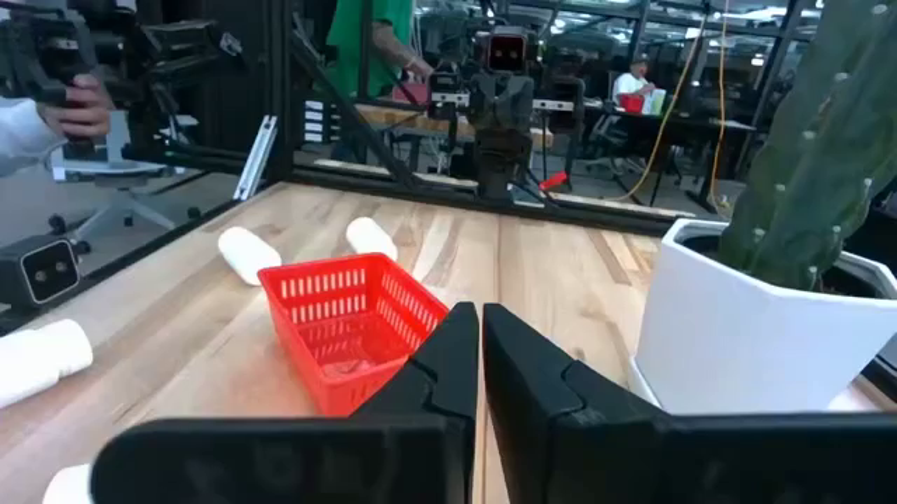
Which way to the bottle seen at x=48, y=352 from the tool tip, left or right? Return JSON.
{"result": "left"}

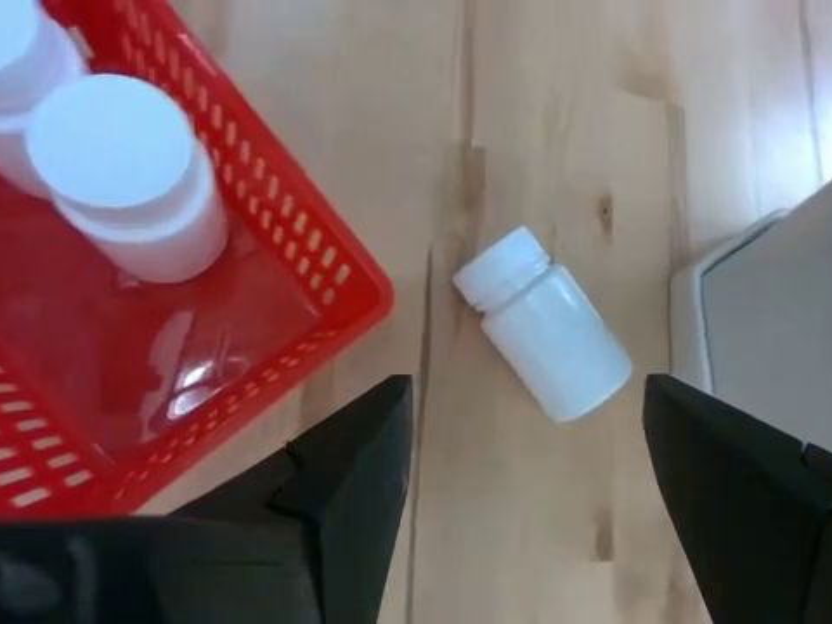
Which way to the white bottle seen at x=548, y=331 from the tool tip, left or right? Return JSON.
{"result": "right"}

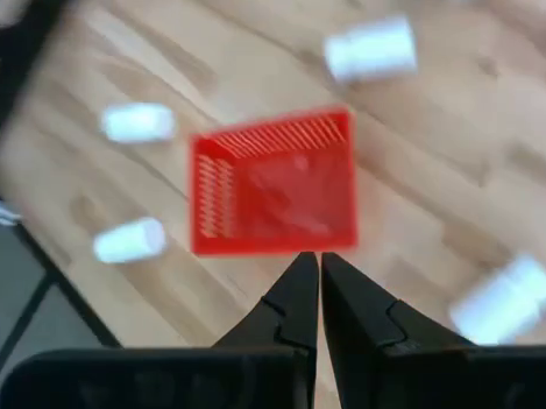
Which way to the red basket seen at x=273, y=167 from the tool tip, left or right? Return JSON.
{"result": "left"}

